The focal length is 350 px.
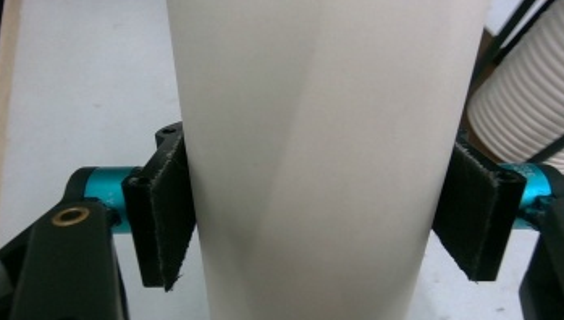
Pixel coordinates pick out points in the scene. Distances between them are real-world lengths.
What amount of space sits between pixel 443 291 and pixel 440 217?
0.356 feet

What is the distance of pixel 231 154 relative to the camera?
0.218 feet

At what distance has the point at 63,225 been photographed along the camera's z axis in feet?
0.21

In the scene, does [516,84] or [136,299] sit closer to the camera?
[136,299]

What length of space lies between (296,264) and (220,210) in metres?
0.02

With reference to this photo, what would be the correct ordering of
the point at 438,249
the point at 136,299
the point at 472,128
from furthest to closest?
the point at 472,128 → the point at 438,249 → the point at 136,299

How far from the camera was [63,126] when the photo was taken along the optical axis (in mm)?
193

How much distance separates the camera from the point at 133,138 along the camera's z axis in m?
0.20

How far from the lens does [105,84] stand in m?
0.21

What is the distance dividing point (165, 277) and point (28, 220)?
0.398ft

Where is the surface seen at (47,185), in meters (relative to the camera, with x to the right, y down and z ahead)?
(-0.116, 0.012, 0.172)

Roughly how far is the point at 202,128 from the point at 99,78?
18.2 cm

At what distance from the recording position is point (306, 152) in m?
0.06

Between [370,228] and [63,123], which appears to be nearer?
[370,228]

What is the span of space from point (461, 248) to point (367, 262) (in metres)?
0.02

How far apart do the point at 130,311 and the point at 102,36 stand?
18.4cm

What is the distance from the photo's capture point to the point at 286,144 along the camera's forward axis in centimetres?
6.1

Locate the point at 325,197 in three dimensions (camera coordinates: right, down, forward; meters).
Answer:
(0.008, 0.007, 0.066)

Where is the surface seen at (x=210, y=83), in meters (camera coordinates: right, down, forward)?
(-0.013, -0.014, 0.062)

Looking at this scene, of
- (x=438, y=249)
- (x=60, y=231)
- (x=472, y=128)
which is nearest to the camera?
(x=60, y=231)

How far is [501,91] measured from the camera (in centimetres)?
21.0

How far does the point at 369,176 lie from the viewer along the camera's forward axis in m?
0.06

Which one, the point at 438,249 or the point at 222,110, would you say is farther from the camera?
the point at 438,249
